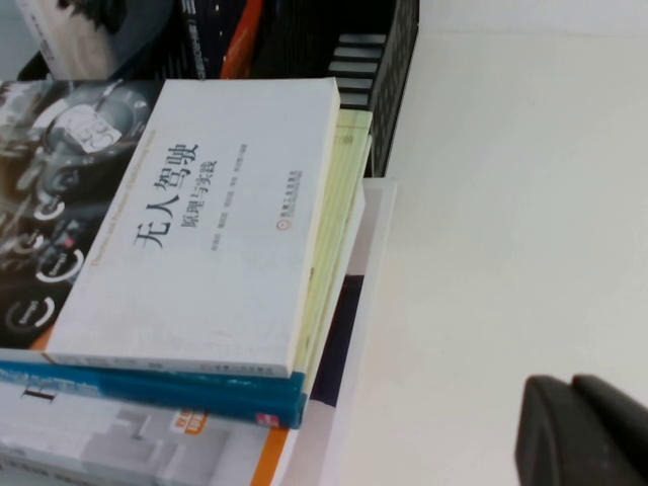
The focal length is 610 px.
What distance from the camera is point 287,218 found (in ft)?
0.971

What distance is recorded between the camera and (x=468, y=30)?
0.588m

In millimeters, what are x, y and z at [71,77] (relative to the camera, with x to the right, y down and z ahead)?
(-186, -133, 462)

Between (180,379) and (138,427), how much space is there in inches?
1.26

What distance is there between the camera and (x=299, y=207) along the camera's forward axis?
0.983 feet

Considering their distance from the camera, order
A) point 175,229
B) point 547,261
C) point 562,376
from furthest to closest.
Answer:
point 547,261 > point 562,376 > point 175,229

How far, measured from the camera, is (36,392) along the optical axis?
28.8 cm

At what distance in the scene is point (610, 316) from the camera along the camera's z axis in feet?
1.262

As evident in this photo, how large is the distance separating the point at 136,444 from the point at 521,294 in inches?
10.03

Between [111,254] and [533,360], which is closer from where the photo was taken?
[111,254]

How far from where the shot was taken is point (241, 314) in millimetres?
263

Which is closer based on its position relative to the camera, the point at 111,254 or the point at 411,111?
the point at 111,254

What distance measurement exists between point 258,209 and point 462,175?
222mm

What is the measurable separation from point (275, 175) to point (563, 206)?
235 mm

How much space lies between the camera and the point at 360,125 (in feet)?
1.166

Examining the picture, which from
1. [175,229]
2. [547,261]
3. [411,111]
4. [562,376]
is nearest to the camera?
[175,229]

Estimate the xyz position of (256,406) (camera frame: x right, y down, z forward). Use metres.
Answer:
(-0.027, 0.062, 0.256)

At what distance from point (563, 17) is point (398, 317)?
13.78 inches

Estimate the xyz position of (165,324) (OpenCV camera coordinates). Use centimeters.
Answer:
(-6.7, 2.9, 26.3)

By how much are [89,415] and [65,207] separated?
107 millimetres

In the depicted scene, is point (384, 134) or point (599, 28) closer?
point (384, 134)

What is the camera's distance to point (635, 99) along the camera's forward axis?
509mm

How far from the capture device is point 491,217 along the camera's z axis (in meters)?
0.442
